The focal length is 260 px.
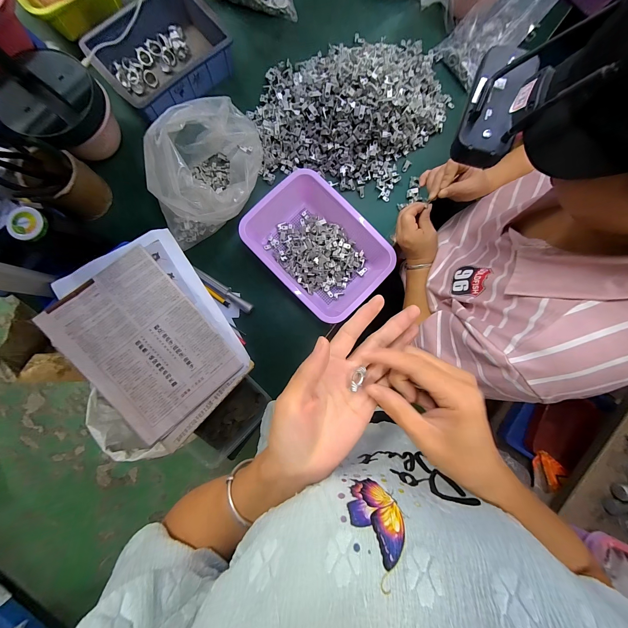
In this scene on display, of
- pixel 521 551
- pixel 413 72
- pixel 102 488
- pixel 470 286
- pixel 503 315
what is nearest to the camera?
pixel 521 551

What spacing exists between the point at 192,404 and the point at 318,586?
0.359 metres

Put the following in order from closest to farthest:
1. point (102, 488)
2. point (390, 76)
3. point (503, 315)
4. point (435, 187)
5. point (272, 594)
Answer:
point (272, 594), point (503, 315), point (435, 187), point (390, 76), point (102, 488)

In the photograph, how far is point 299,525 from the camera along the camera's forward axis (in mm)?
171

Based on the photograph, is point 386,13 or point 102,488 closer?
point 386,13

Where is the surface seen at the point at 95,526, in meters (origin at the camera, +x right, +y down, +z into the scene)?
(-1.006, 0.979, 1.213)

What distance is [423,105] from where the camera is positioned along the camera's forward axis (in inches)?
22.63

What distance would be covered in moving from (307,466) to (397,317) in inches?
5.20

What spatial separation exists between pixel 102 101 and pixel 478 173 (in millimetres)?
690

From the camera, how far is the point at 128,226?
59.0 cm

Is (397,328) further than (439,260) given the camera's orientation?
No

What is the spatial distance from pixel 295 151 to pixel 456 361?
0.514 metres

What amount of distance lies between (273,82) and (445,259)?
0.545 meters

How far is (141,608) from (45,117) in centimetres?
69.1

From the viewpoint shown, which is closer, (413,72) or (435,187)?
(435,187)

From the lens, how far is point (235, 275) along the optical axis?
56.3 cm

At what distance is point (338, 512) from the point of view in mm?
172

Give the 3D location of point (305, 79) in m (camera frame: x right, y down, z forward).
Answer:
(-0.017, -0.470, 0.528)

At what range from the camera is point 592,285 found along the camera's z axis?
0.274 meters

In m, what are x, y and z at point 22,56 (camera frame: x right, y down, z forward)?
(-0.489, -0.432, 0.442)

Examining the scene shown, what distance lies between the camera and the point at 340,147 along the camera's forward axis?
1.820 ft

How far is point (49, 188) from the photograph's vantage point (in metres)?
0.455

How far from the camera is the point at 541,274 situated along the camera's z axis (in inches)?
12.19
